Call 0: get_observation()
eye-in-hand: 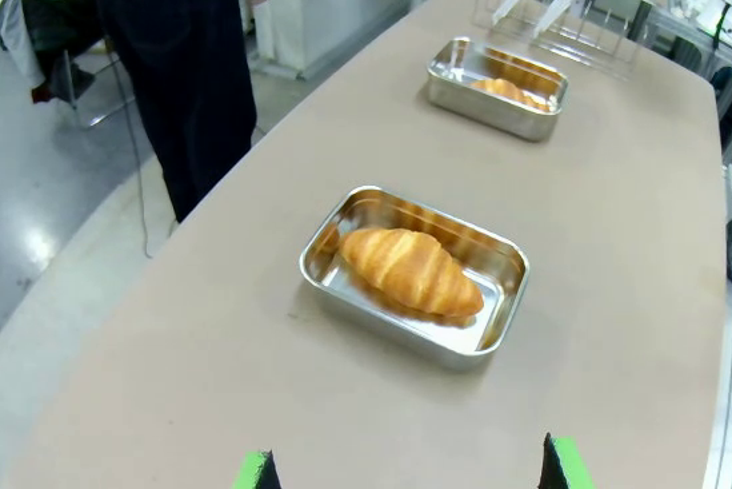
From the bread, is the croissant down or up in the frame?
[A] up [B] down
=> B
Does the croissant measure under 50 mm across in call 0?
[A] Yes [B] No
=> B
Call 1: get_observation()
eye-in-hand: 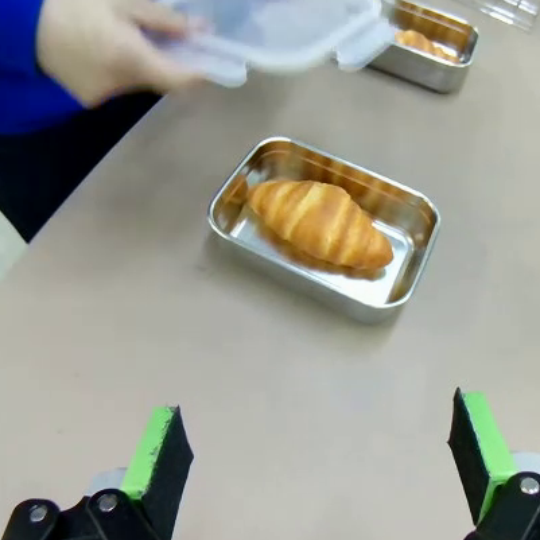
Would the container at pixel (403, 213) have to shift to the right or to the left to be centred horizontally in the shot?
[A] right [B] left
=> B
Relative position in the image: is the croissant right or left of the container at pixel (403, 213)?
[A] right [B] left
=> B
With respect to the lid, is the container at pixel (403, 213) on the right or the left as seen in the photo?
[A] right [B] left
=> A
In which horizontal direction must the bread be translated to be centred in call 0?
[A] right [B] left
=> B
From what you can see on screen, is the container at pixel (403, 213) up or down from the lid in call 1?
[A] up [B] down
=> B
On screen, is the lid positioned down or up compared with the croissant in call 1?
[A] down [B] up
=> B
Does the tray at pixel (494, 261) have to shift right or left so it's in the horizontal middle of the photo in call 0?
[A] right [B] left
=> B
